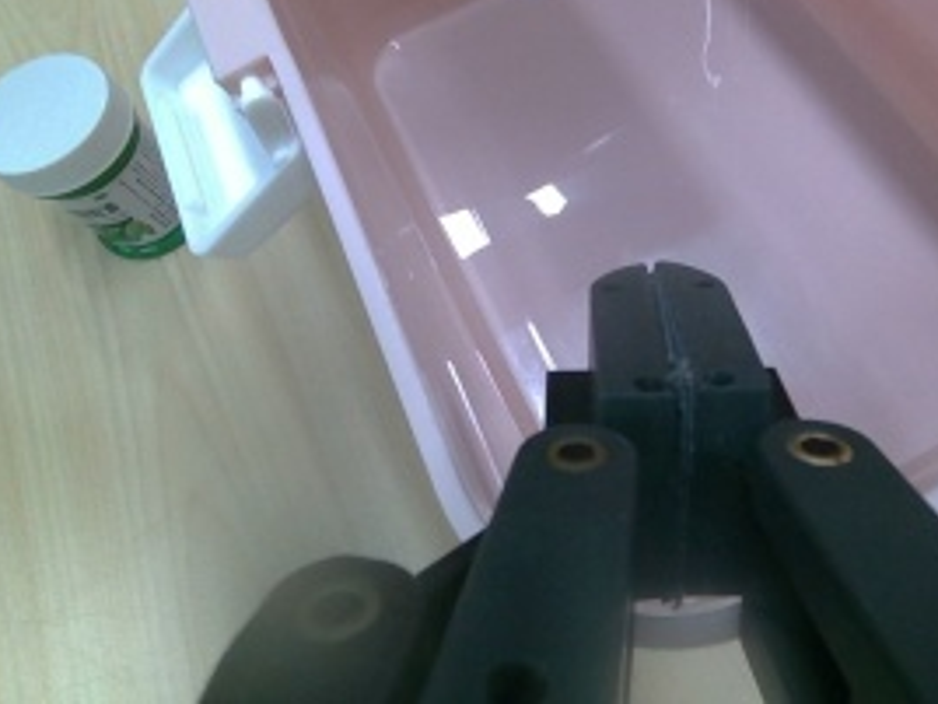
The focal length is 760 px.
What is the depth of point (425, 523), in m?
0.20
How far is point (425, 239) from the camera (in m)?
0.23
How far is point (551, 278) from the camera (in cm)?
22.6
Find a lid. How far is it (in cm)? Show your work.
Pixel: (50, 120)
Edges: (1, 173), (102, 72)
Size in the image = sqrt((102 - 1)**2 + (173 - 72)**2) = 143 px
Physical size ~ 3.8 cm
Depth = focal length * physical size / size in the image = 760 * 3.8 / 143 = 20.2 cm
